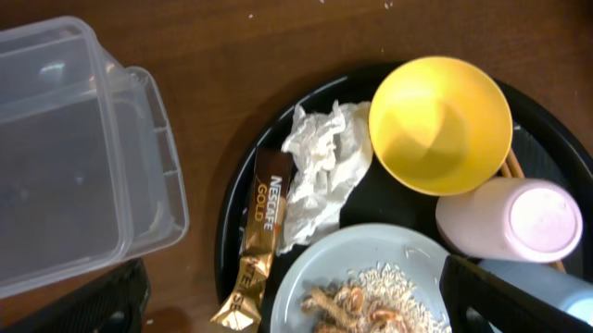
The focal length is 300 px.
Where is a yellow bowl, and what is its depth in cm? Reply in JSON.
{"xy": [441, 121], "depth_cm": 29.4}
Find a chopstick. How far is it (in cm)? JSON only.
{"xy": [511, 170], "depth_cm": 28.6}
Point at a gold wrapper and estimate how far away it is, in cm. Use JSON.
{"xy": [237, 315], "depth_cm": 25.3}
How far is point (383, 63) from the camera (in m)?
0.297
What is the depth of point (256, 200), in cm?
27.5
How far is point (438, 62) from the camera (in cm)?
26.0
